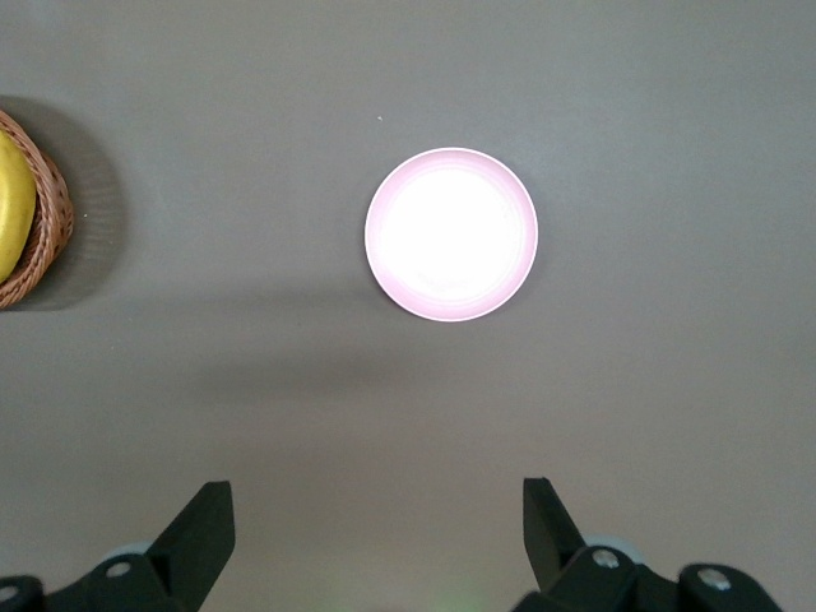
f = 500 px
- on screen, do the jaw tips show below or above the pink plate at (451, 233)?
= below
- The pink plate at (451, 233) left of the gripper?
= no
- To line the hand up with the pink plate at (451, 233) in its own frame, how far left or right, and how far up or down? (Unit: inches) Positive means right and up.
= (2.5, 3.8)
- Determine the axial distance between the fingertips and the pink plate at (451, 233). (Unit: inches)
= 16.8
